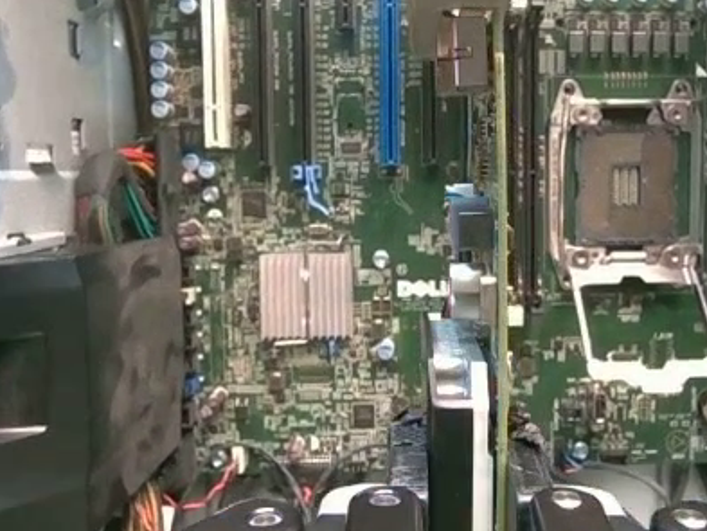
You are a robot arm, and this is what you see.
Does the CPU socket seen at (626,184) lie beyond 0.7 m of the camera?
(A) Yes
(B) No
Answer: (B)
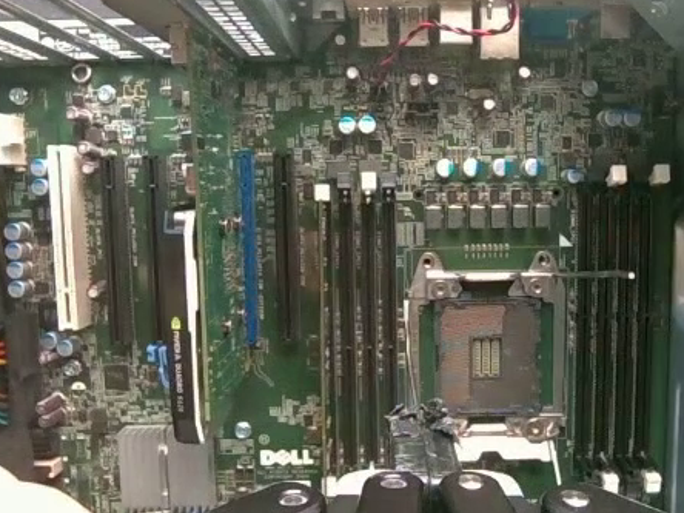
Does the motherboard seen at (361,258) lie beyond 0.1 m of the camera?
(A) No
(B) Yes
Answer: (B)
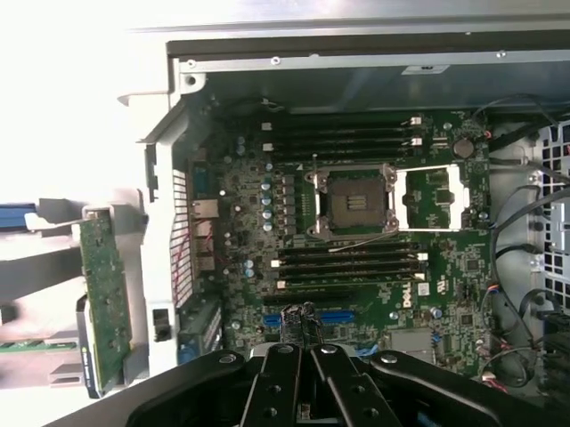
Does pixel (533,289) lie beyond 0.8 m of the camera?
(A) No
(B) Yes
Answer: (A)
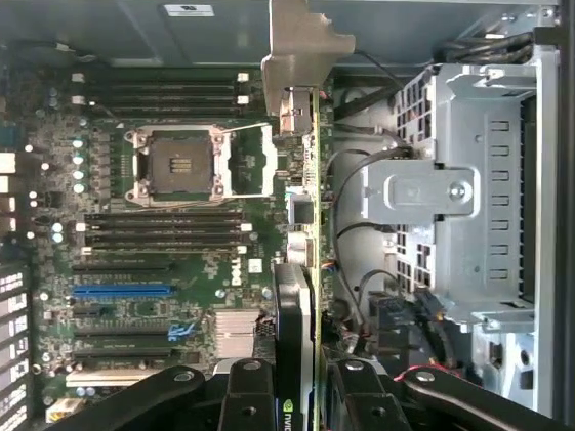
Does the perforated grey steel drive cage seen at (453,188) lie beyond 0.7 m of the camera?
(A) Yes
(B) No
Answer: (B)
